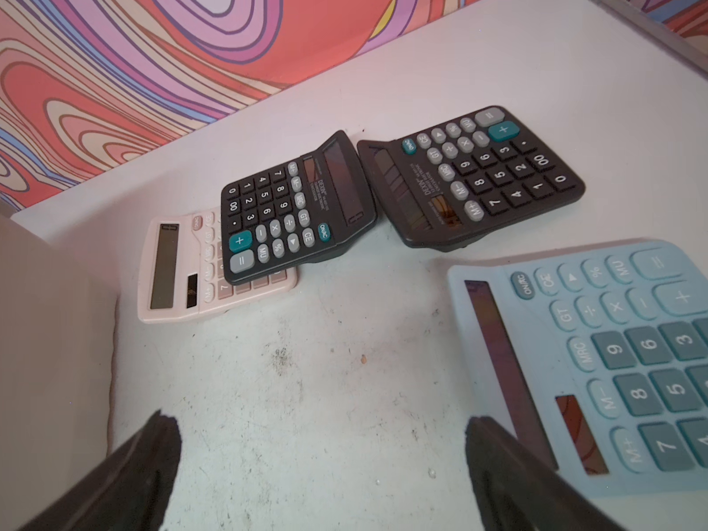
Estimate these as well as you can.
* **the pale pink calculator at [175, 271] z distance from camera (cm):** 29
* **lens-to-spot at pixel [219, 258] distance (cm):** 29
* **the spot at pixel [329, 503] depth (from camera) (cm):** 19
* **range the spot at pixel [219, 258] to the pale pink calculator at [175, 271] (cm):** 5
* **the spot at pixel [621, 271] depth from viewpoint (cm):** 20
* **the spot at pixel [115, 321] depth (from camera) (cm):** 31
